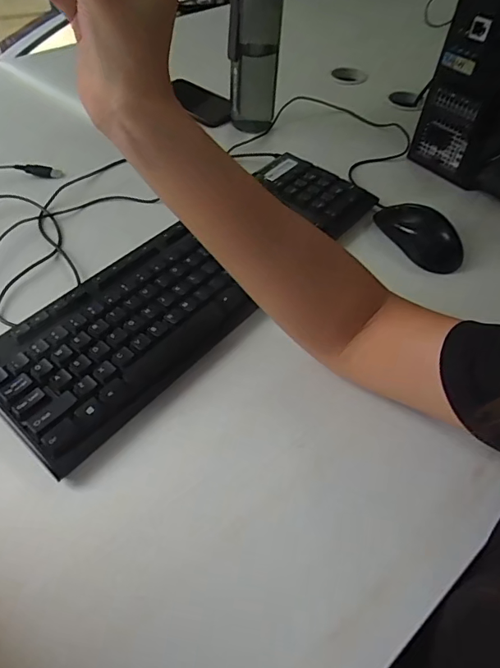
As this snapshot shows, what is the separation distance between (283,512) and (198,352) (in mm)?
142

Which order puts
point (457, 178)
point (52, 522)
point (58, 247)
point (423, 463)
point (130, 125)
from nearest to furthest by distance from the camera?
1. point (130, 125)
2. point (52, 522)
3. point (423, 463)
4. point (58, 247)
5. point (457, 178)

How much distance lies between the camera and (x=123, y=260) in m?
0.45

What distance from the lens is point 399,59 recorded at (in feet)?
3.46

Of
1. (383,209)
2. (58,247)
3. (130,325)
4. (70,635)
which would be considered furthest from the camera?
(383,209)

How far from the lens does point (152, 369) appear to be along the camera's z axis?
38.3 centimetres

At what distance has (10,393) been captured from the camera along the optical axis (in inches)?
13.95

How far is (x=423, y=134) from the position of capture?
60.1cm

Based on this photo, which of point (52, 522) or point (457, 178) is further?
point (457, 178)

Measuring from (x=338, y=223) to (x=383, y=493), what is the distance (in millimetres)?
286

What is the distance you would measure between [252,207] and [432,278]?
0.887 feet

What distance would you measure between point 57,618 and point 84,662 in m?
0.03

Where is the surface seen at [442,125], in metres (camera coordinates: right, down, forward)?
(0.235, -0.257, 0.576)

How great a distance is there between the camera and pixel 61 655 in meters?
0.28

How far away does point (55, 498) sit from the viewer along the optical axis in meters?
0.34

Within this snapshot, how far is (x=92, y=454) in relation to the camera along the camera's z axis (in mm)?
350

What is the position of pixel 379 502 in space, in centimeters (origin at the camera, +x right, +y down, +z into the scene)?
(9.2, 12.0, 35.2)

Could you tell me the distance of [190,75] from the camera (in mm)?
726

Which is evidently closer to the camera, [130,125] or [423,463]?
[130,125]

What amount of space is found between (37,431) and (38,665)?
0.14 m

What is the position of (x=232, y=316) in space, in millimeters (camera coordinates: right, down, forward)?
(-16, -16, 424)

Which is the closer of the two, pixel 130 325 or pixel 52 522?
pixel 52 522

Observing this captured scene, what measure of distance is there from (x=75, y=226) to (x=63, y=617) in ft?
1.26
